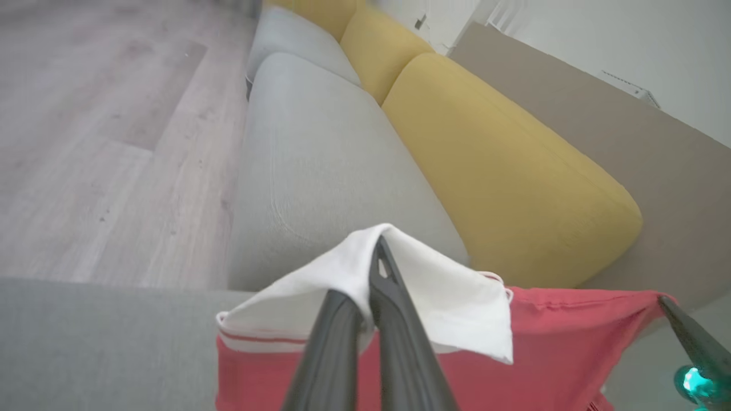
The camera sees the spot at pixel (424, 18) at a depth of 189 cm.
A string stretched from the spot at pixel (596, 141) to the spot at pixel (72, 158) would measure 158 cm.
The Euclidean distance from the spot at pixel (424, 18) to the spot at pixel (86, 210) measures 214 cm.
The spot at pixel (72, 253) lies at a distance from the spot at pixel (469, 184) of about 104 cm.
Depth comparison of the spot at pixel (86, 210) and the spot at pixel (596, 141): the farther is the spot at pixel (596, 141).
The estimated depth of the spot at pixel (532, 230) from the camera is 69 cm.
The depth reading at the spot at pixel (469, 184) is 88 cm.
